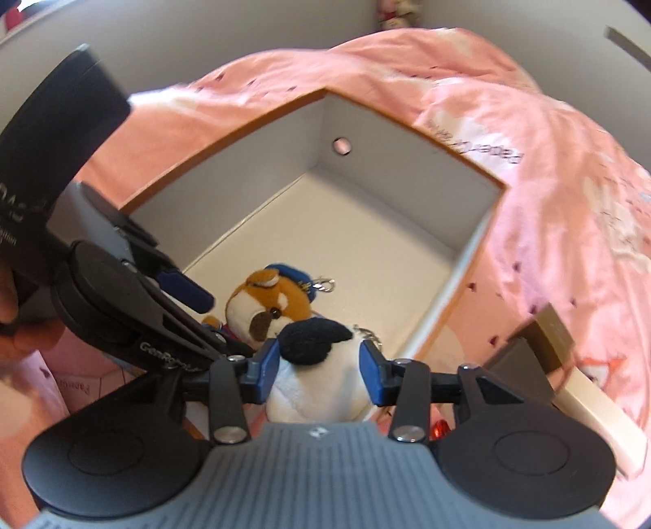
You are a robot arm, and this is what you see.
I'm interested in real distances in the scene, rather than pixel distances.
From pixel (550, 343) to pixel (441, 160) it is 8 inches.
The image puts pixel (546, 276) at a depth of 12 inches.
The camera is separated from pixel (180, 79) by 44 inches.
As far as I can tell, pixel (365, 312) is 11 inches from the camera.
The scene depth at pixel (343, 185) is 15 inches.
